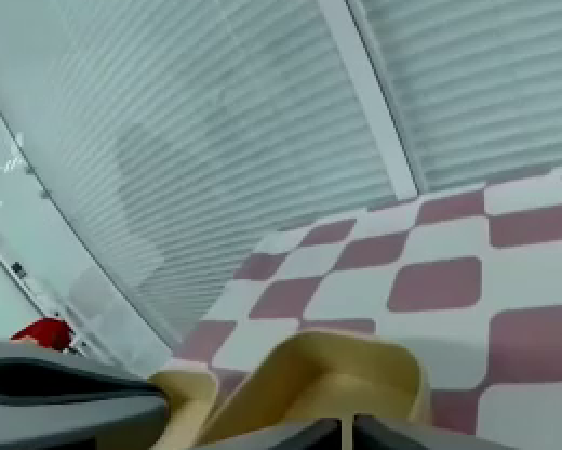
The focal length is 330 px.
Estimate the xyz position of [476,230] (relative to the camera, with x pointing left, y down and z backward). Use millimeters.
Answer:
(-194, 3, -288)

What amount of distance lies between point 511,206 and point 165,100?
581 millimetres

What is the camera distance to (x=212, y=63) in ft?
1.66

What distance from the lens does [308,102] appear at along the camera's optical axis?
462 millimetres

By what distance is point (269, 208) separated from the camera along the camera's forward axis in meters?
0.61

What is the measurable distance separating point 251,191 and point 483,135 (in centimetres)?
39.6

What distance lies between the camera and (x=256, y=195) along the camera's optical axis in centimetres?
60.7

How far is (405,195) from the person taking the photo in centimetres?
43.0

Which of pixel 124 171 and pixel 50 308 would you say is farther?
pixel 50 308

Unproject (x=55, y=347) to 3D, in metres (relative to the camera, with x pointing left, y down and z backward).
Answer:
(1.240, 0.617, -1.586)

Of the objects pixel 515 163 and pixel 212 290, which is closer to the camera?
pixel 515 163

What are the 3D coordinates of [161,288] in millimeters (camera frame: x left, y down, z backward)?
(373, 190, -999)

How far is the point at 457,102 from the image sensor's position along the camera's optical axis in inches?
14.21

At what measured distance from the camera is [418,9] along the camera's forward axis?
1.083ft

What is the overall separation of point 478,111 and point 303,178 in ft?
0.93

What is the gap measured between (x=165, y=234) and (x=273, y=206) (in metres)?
0.36

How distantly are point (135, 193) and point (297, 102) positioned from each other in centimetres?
50.2

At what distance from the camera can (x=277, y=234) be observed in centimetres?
54.7

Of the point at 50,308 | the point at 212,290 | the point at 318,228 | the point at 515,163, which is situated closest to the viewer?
the point at 515,163

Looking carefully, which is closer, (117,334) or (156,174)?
(156,174)

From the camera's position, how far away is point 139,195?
785mm

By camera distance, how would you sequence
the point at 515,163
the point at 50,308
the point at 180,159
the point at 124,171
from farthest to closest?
the point at 50,308, the point at 124,171, the point at 180,159, the point at 515,163

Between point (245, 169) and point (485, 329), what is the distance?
47.6cm
